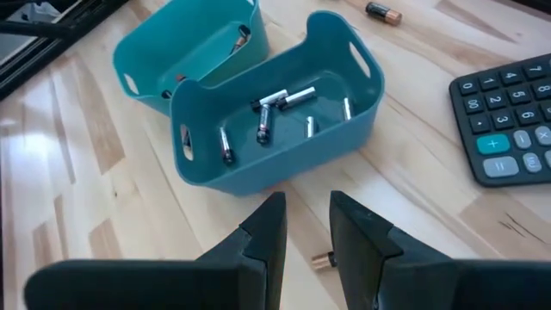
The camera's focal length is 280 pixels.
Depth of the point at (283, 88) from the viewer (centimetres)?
It's about 35.4 centimetres away.

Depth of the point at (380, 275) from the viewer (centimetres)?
It's about 6.4 centimetres away.

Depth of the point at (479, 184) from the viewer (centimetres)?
It's about 24.5 centimetres away.

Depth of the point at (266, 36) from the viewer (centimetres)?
It's about 39.1 centimetres away.

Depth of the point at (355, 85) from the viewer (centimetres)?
It's about 30.8 centimetres away.

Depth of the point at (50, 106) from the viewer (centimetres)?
It's about 54.5 centimetres away.

